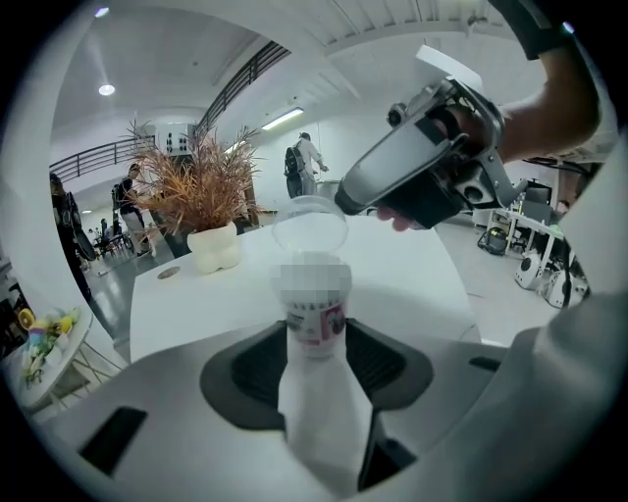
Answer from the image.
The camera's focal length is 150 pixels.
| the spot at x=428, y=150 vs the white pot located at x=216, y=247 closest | the spot at x=428, y=150 |
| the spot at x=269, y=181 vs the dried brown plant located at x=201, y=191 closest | the dried brown plant located at x=201, y=191 |
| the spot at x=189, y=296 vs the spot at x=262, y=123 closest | the spot at x=189, y=296 |
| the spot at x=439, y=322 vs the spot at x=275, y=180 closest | the spot at x=439, y=322 |
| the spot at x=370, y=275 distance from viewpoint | 0.224 metres |
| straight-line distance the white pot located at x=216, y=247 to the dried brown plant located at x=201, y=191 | 0.102 metres |
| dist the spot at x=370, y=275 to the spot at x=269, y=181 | 4.446 metres |
